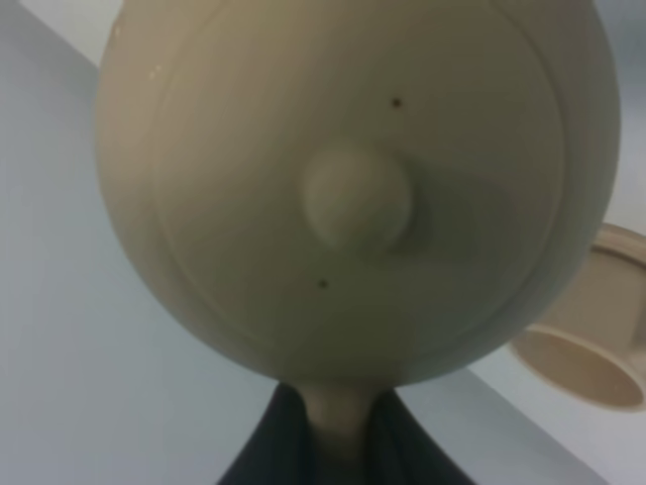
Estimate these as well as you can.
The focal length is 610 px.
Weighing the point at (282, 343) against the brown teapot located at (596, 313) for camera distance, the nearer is the point at (282, 343).
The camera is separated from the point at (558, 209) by 9.6 centimetres.
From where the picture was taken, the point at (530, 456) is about 48.1 centimetres away.
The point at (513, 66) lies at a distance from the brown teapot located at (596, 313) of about 17.2 centimetres.
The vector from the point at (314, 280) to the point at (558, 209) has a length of 4.0 centimetres.
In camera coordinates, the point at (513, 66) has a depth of 8.7 centimetres.
